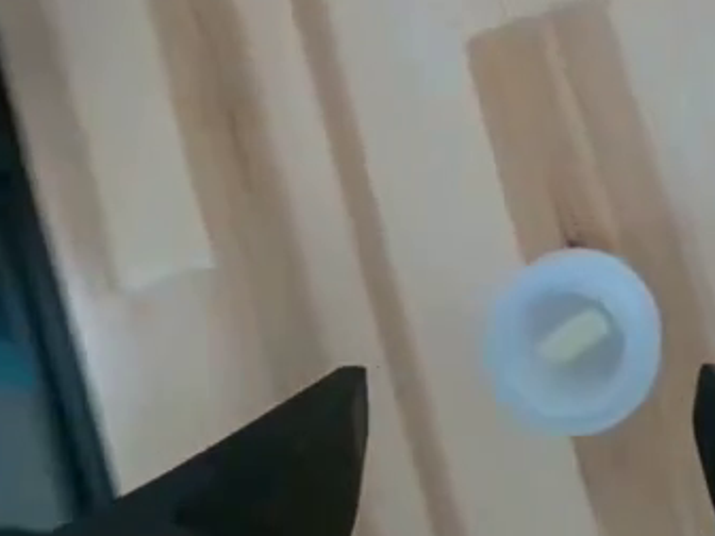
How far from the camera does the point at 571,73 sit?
0.561ft

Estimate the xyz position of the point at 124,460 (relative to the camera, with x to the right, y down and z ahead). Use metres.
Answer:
(-0.071, 0.060, 0.228)

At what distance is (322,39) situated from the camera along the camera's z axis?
0.646ft

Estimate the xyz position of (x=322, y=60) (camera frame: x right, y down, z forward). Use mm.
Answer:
(-9, -58, 197)

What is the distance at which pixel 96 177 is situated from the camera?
227 millimetres

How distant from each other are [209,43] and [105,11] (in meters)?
0.038

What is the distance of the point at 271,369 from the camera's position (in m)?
0.207

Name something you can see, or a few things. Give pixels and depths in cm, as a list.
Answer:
- pale-blue bottle [573, 341]: 11.5 cm

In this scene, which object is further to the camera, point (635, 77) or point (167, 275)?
point (167, 275)

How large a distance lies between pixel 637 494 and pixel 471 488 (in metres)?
0.044

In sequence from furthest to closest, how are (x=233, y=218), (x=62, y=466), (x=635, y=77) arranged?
(x=62, y=466), (x=233, y=218), (x=635, y=77)

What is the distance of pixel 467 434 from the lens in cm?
18.5

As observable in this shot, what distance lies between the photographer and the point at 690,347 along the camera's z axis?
0.531 feet

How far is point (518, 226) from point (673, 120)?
47 millimetres

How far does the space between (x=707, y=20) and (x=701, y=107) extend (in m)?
0.021

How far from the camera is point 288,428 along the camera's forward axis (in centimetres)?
8.4

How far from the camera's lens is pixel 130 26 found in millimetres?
220

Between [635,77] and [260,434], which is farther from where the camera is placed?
[635,77]
